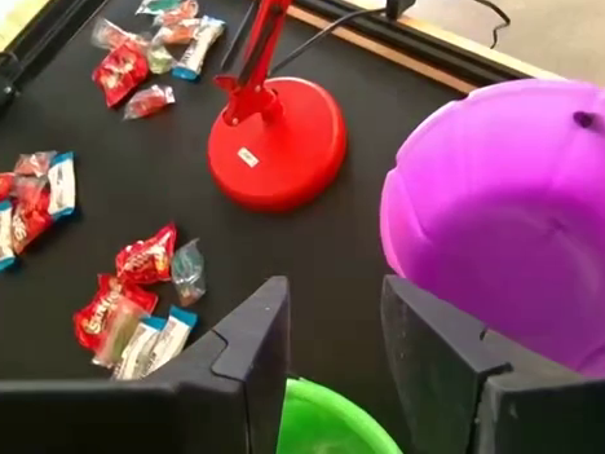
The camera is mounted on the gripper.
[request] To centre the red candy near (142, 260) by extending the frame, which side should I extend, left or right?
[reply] Left
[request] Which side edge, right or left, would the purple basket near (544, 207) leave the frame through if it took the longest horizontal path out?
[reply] Left
